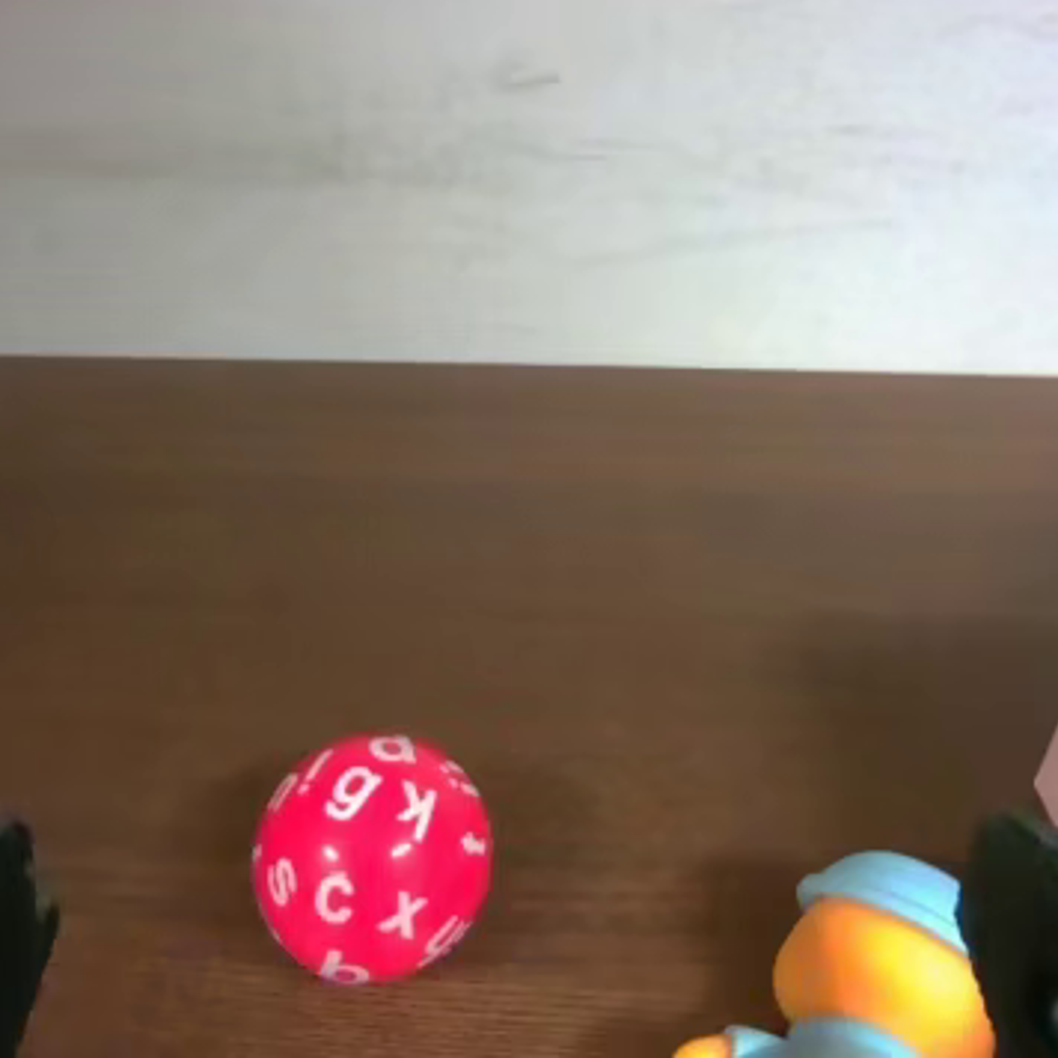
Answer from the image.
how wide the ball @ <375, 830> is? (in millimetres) It measures about 60 millimetres.
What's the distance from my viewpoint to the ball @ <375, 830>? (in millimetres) Approximately 239 millimetres.
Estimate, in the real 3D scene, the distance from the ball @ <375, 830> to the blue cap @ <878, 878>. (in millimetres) 124 millimetres
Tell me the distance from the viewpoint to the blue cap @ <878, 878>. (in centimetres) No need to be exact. Maybe 24 centimetres.
